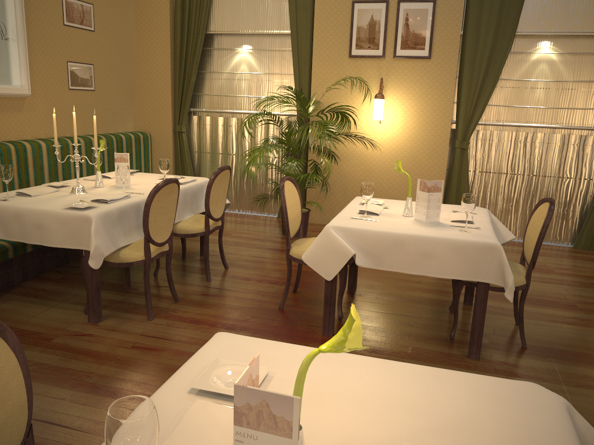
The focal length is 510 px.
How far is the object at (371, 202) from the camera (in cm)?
388.3
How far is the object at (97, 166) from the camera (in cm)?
449.4
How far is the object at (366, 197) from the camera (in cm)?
340.9
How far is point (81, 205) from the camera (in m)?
3.352
